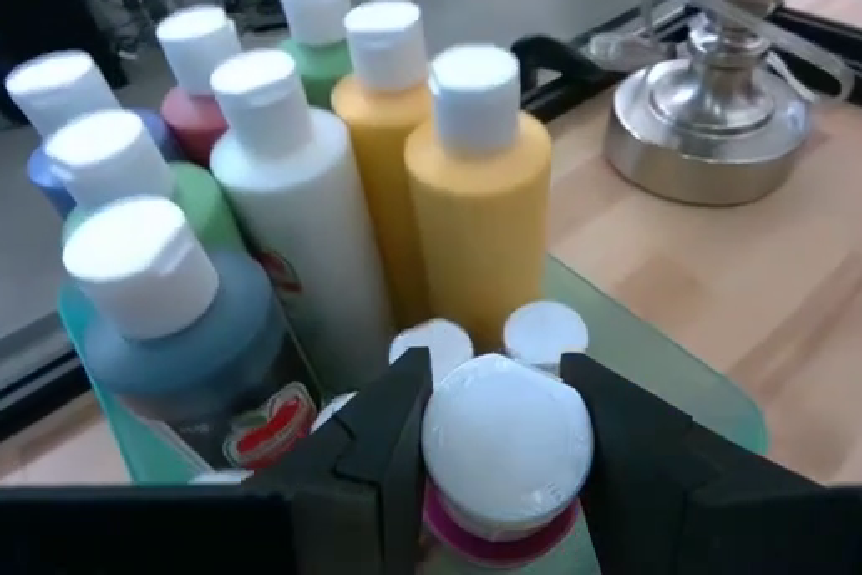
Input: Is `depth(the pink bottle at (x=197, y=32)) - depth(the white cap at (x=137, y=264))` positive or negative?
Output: positive
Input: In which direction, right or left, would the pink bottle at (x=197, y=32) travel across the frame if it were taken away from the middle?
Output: left
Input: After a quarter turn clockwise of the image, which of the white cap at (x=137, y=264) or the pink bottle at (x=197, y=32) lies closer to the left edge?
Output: the white cap
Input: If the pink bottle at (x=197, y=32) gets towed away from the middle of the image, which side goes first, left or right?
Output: left
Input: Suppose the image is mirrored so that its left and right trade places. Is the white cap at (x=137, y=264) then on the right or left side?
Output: right
